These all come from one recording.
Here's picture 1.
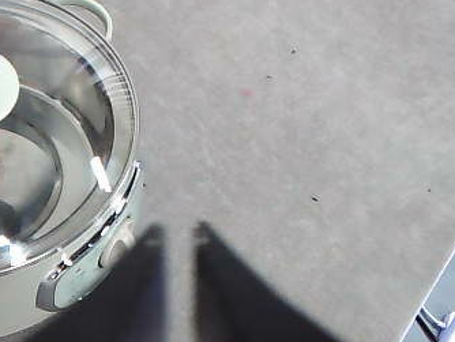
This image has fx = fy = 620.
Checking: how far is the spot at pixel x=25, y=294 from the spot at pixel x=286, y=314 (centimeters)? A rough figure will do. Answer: Around 34 cm.
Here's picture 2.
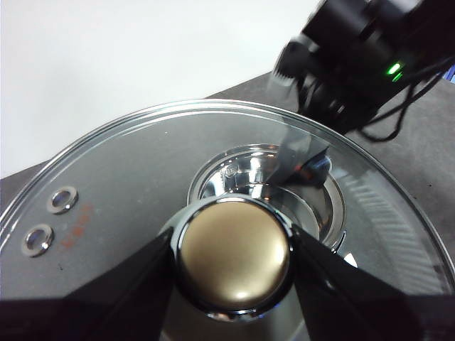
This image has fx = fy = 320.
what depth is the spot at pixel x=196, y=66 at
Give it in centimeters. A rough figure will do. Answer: Around 83 cm.
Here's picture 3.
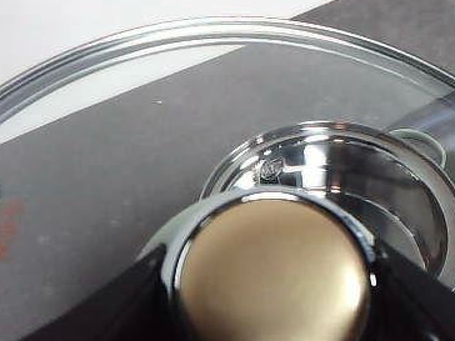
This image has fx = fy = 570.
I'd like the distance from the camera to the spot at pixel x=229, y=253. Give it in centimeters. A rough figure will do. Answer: Around 11 cm.
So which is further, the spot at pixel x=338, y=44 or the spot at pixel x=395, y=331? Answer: The spot at pixel x=338, y=44.
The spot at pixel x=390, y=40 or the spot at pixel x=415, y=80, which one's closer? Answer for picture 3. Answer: The spot at pixel x=415, y=80.
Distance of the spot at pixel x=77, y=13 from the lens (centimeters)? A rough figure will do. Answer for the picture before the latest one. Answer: Around 60 cm.
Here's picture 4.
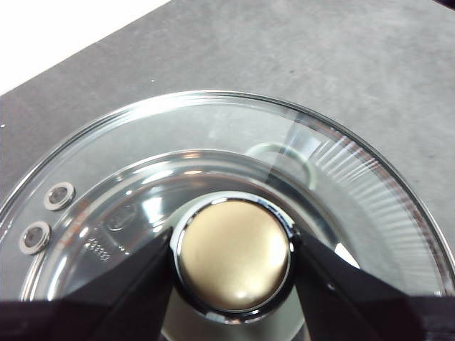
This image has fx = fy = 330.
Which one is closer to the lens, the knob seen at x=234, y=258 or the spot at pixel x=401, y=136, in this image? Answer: The knob seen at x=234, y=258.
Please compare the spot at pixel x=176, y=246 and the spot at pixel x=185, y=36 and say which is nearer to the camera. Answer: The spot at pixel x=176, y=246.
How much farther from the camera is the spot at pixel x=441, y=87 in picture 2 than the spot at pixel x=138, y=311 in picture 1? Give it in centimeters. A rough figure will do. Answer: 80 cm.
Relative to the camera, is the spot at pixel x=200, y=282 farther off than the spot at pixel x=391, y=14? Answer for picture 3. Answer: No.
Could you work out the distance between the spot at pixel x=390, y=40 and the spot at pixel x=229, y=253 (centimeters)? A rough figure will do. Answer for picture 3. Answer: Around 85 cm.
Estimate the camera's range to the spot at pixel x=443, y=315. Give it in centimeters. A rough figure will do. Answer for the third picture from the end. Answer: Around 5 cm.
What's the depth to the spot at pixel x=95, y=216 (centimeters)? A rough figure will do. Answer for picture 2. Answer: Around 20 cm.
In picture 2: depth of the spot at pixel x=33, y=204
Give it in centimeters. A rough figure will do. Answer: Around 19 cm.
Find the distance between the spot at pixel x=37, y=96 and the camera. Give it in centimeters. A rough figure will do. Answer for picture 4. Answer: Around 50 cm.
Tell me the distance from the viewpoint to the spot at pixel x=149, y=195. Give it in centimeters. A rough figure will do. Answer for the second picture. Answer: Around 21 cm.
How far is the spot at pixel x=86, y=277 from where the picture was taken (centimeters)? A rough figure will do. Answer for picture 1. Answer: Around 42 cm.
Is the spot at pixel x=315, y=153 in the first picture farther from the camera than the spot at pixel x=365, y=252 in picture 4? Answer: Yes.
